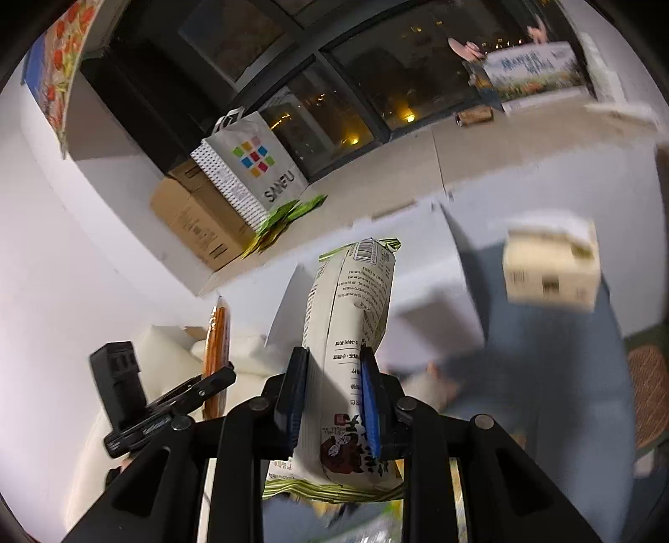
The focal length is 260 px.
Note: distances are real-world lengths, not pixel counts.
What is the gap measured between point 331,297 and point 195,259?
37.62 inches

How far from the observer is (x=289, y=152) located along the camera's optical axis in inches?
37.63

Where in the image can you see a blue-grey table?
[544, 376]

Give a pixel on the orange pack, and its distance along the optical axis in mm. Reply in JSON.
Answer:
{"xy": [215, 342], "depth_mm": 223}

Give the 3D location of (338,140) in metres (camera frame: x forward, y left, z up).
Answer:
(0.867, -0.033, 0.567)

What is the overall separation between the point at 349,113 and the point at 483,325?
83.6cm

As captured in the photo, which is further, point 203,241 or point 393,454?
point 203,241

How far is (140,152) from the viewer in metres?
0.748

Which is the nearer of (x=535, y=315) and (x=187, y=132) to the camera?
(x=535, y=315)

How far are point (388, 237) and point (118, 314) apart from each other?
1.419 meters

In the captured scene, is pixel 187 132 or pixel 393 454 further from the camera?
pixel 187 132

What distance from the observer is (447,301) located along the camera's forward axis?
23.4 cm

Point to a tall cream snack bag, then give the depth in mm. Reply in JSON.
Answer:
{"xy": [351, 317], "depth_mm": 120}

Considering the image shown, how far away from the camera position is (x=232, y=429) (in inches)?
2.48

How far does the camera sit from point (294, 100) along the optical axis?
77.2cm

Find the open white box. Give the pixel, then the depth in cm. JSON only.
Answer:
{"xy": [435, 309], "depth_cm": 24.4}

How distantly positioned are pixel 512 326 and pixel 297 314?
0.342 meters

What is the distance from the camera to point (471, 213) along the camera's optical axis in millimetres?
358

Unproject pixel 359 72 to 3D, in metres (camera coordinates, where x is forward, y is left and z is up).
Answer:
(0.633, -0.101, 0.728)

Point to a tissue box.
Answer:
(551,267)

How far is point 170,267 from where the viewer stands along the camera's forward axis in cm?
83.4

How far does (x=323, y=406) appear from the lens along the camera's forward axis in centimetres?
9.6
